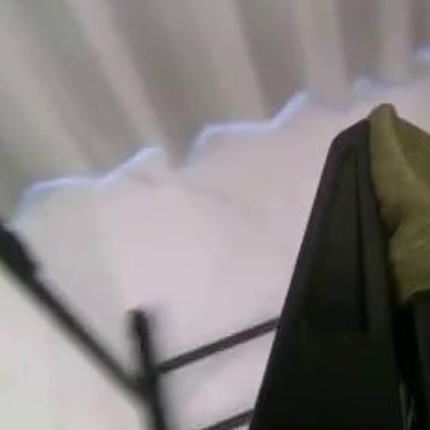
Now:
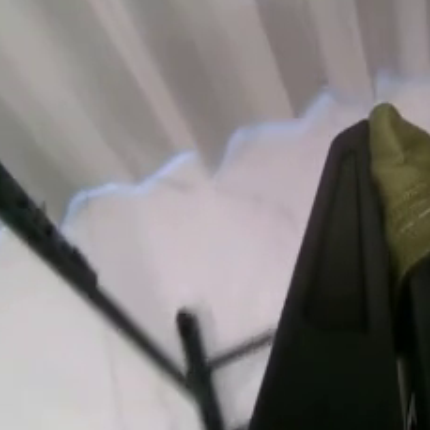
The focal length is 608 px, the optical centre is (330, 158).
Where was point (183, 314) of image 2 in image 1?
[136, 314]
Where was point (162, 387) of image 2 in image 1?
[105, 390]
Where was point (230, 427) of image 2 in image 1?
out of view
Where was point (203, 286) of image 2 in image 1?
[160, 285]
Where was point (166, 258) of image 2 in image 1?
[123, 255]
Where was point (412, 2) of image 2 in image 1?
[395, 6]
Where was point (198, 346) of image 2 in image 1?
[148, 348]
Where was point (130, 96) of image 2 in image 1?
[96, 83]
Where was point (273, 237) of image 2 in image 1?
[237, 239]
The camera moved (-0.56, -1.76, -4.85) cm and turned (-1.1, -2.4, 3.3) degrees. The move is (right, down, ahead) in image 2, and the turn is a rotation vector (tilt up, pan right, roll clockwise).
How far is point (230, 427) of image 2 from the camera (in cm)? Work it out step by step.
In image 1: out of view, so can't triangulate
Depth ≈ 106.4 cm
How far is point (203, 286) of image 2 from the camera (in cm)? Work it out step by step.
In image 1: (160, 285)
Lens distortion: small
Without the rotation = (160, 285) rotated by (1.1, 2.4, -3.3) degrees = (195, 280)
Parallax in x = 195 - 203 = -8 px, too small to triangulate
Depth ≈ 126.4 cm
